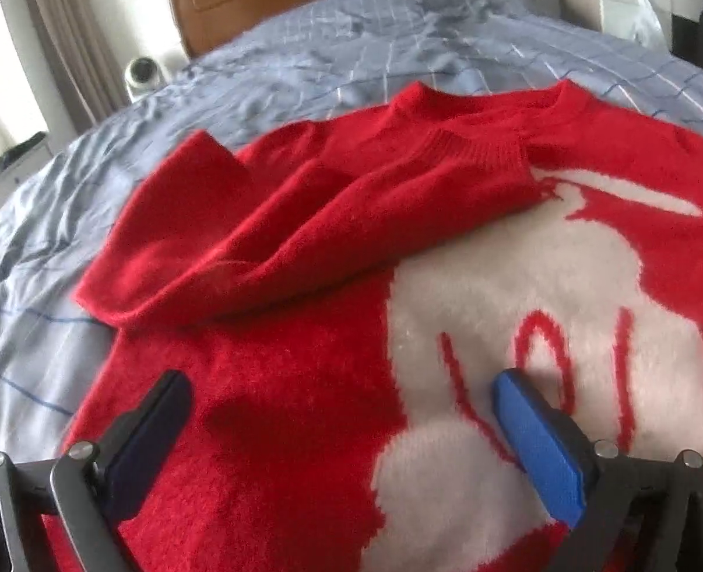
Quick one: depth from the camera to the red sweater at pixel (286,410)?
97 mm.
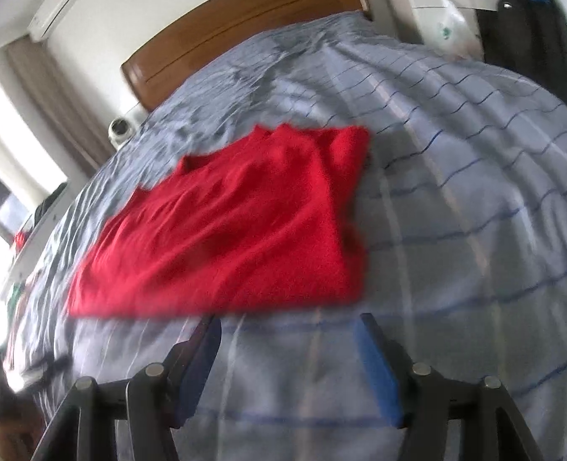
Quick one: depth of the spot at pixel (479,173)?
150 mm.
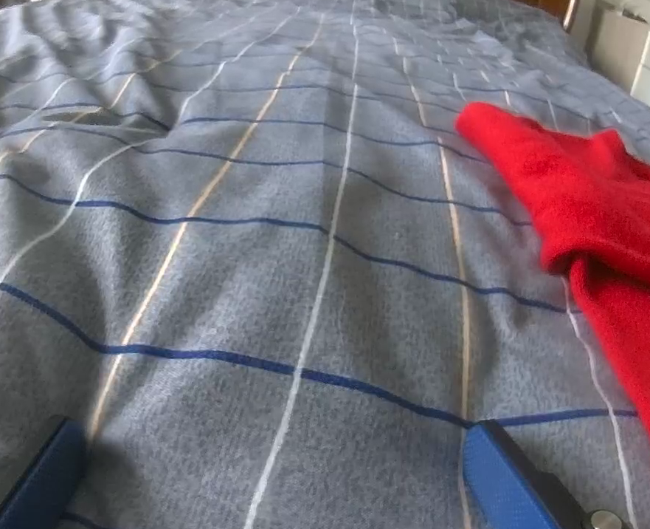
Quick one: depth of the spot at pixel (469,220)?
175 mm.
